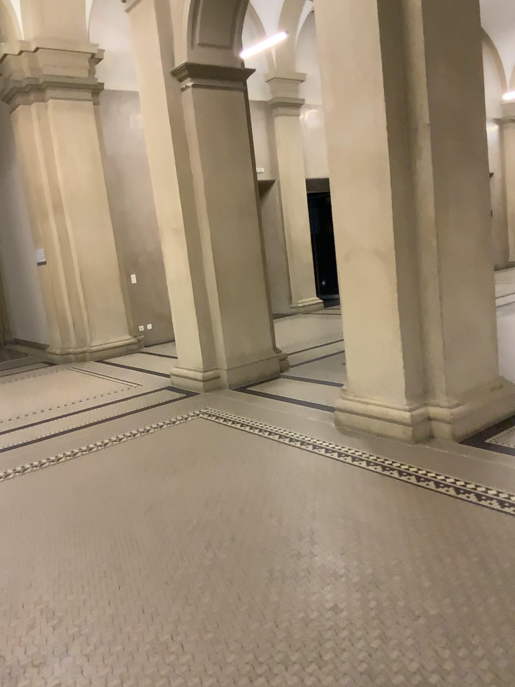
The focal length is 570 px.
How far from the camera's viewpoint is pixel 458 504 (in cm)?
287

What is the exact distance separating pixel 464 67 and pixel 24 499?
3974 millimetres

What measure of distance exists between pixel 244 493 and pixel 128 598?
3.31 feet

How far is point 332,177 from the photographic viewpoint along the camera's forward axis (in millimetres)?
4012

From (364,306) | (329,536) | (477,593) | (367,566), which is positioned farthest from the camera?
(364,306)

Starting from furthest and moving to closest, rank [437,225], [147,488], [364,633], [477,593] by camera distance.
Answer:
[437,225]
[147,488]
[477,593]
[364,633]

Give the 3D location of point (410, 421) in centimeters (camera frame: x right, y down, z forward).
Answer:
(106, 59, 391)

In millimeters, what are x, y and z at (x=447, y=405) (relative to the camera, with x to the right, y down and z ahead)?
(1318, 476, 3906)

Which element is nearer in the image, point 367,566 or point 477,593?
point 477,593

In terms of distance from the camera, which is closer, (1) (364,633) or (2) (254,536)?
(1) (364,633)

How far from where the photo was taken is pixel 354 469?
3443mm

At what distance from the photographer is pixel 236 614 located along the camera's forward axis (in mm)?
2207

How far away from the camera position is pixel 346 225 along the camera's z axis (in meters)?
4.01

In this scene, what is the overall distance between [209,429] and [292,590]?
230 cm

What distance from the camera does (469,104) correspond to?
3770mm

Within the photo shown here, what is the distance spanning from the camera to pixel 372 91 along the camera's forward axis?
3.68 metres

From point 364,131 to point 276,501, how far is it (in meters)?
2.42

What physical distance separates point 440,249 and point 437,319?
471 mm

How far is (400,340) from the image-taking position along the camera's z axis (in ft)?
12.5

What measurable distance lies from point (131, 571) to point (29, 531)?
0.87m

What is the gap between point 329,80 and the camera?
12.5 feet

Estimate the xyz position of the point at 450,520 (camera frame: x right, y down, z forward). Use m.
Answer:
(0.93, 0.88, 2.72)

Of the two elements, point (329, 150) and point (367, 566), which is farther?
point (329, 150)
